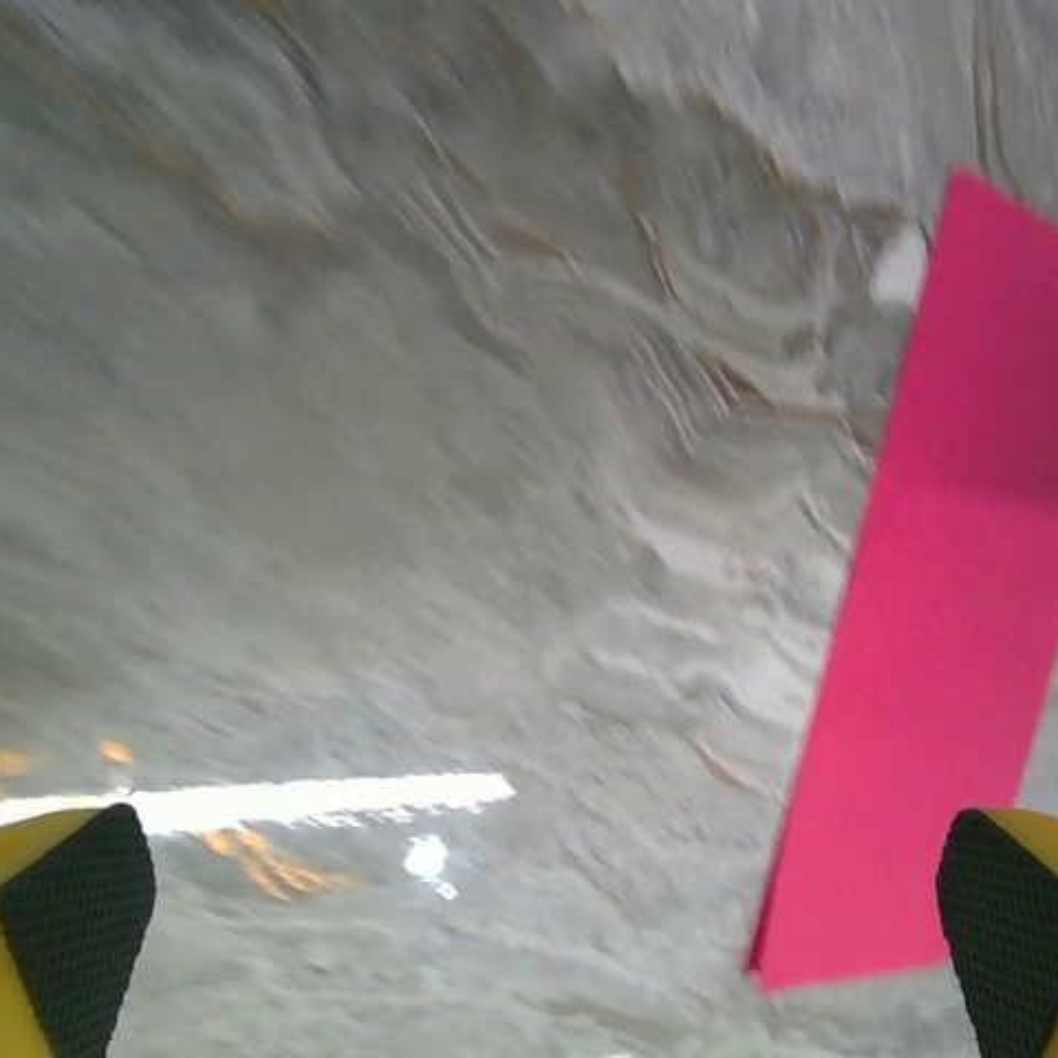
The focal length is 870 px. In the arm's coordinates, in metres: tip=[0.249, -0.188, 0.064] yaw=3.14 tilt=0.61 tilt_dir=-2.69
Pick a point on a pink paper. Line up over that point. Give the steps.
Pink paper: pixel (1028, 351)
Where the gripper would land: (364, 698)
Error right in the picture: about 0.173 m
Error up in the picture: about 0.054 m
Picture right, in the arm's axes = (cos(yaw), sin(yaw)) = (cos(3.14), sin(3.14)) = (-1.000, 0.002)
Picture up, in the arm's axes = (-sin(yaw), cos(yaw)) = (-0.002, -1.000)
Move = error right * picture right + error up * picture up = 0.173 * (-1.000, 0.002) + 0.054 * (-0.002, -1.000) = (-0.173, -0.054) m
Goal = tip + move = (0.249, -0.188) + (-0.173, -0.054) = (0.076, -0.242) m
Length of the move = sqrt((-0.173)^2 + (-0.054)^2) = 0.181 m
Lined up before the move (within 0.02 m)? 0.181 >= 0.02, so no
